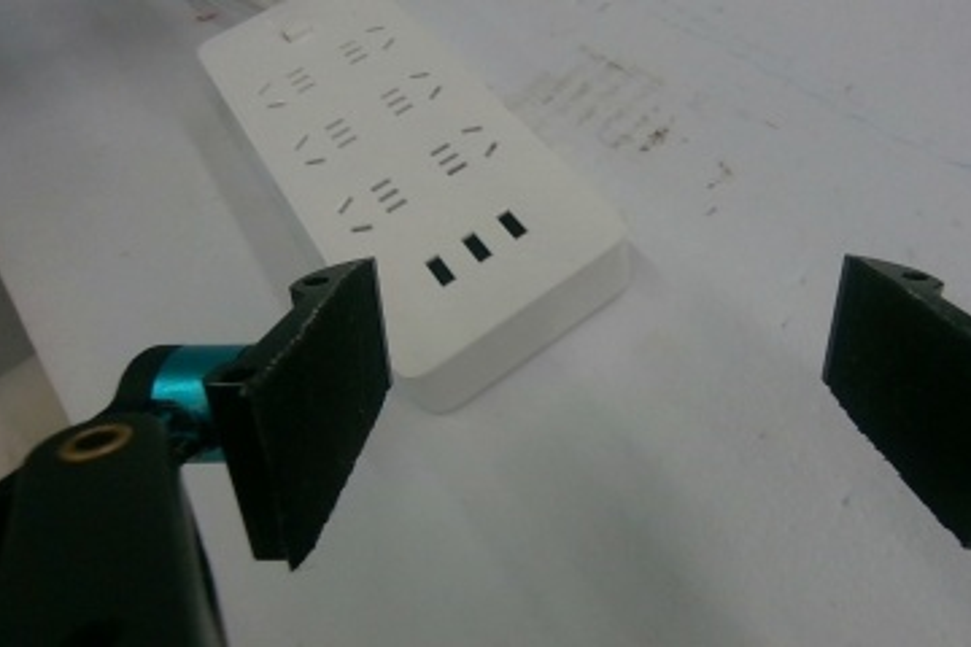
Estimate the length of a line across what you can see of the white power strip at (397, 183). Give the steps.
Real size ≈ 8.4 cm
Edge pixels: (311, 236), (512, 114)
Size in pixels = √((512 − 311)² + (236 − 114)²) = 235 px
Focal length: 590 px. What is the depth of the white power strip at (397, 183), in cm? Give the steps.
Distance = focal length × real size ÷ size in pixels = 590 × 8.4 ÷ 235 = 21.1 cm
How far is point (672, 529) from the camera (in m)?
0.169
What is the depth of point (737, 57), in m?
0.262
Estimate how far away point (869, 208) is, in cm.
21.4
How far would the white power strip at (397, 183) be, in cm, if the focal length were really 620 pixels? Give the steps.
Distance = focal length × real size ÷ size in pixels = 620 × 8.4 ÷ 235 = 22.2 cm
